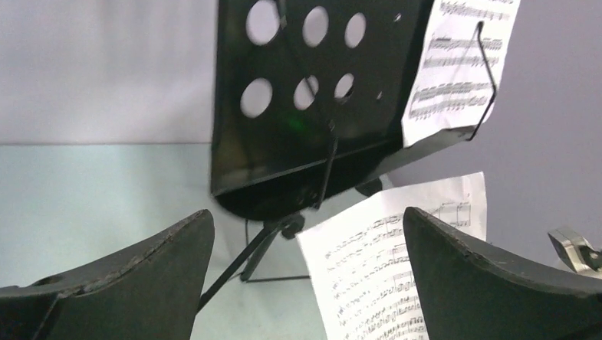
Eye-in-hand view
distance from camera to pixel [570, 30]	0.686 meters.
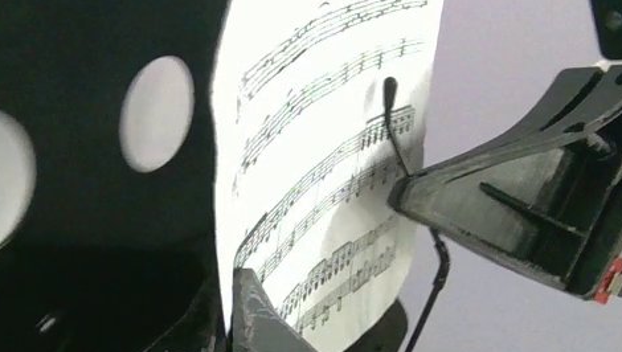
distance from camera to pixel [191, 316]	0.102 meters.
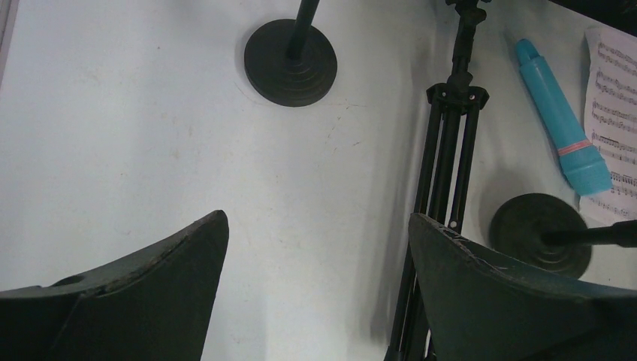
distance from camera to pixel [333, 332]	0.340 meters.
